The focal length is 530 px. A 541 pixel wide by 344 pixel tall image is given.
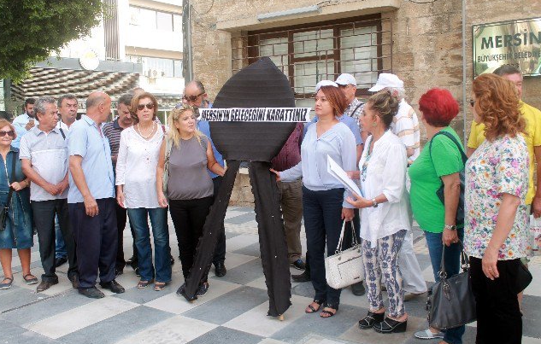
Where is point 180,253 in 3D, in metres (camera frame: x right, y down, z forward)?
(-0.85, 0.78, 4.98)

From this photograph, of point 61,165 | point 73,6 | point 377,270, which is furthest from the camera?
point 73,6

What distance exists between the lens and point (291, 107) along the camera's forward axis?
13.3 ft

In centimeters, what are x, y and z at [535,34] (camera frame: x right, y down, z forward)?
(327, -170, 653)

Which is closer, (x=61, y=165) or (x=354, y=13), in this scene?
(x=61, y=165)

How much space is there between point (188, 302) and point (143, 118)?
173 centimetres

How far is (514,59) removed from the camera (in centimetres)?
673

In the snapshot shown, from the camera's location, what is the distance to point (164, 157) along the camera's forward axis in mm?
4822

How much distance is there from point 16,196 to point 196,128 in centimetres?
192

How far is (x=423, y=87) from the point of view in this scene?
759 centimetres

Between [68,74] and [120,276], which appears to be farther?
[68,74]

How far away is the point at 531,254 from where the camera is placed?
3.20 metres

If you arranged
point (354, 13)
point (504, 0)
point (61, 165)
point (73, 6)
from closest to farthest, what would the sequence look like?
point (61, 165)
point (504, 0)
point (354, 13)
point (73, 6)

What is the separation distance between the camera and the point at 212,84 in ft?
31.8

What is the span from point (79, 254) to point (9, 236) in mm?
829

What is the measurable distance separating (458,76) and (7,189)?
5777 mm

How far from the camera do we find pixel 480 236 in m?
2.92

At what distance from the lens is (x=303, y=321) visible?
406 cm

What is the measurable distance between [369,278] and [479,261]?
3.18ft

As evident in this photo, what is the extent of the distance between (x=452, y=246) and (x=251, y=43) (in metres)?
6.99

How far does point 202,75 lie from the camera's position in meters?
9.80

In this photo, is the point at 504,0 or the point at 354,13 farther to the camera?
the point at 354,13

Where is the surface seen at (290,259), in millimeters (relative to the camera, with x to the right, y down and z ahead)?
(210, 930, 5624)
